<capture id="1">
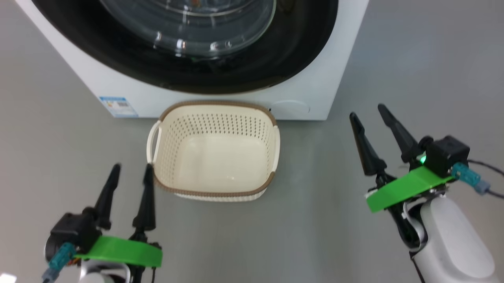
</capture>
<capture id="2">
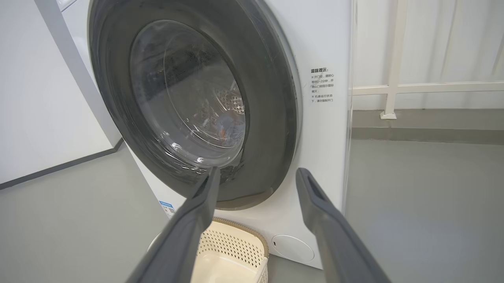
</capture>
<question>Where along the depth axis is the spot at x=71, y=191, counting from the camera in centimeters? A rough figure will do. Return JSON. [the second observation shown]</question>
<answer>{"result_cm": 107}</answer>
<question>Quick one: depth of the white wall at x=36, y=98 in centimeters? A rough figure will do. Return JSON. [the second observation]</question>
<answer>{"result_cm": 111}</answer>
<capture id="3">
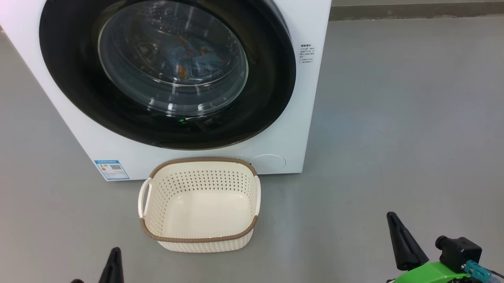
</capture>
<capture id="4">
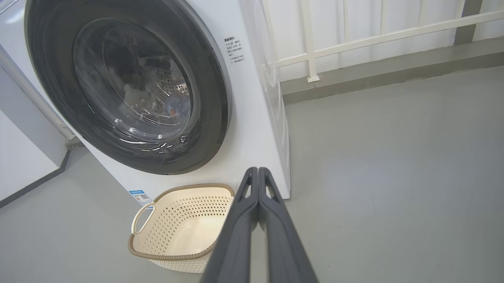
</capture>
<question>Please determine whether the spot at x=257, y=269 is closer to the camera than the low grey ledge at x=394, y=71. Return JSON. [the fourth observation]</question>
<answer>{"result": true}</answer>
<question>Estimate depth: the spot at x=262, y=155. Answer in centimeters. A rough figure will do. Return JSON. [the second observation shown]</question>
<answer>{"result_cm": 31}</answer>
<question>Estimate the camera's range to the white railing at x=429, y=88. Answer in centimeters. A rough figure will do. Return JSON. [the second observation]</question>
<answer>{"result_cm": 81}</answer>
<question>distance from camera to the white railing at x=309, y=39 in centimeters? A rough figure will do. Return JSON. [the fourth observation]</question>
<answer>{"result_cm": 98}</answer>
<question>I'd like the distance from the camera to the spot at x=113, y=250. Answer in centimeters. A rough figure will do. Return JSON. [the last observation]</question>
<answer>{"result_cm": 64}</answer>
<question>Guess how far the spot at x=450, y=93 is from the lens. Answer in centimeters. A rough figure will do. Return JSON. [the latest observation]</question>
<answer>{"result_cm": 80}</answer>
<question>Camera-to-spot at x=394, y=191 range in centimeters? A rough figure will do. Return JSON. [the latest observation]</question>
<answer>{"result_cm": 52}</answer>
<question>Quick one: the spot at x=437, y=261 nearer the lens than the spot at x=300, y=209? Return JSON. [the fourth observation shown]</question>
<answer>{"result": true}</answer>
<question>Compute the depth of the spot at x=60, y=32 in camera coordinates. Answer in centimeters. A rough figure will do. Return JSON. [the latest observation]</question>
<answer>{"result_cm": 37}</answer>
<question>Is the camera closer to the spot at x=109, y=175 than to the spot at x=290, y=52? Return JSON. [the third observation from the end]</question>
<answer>{"result": false}</answer>
